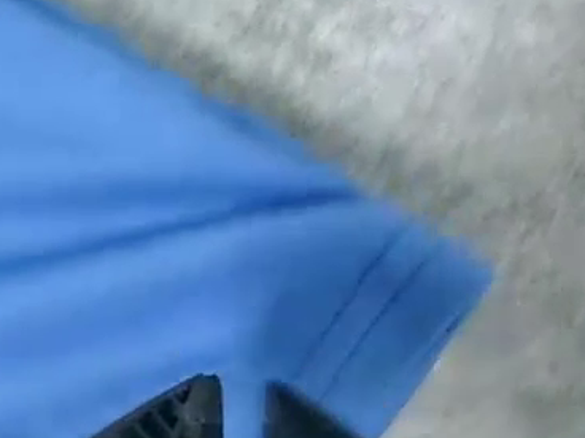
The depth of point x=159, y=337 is sixteen centimetres.
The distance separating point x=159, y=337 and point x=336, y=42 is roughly eight centimetres.
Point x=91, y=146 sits sixteen centimetres from the camera.
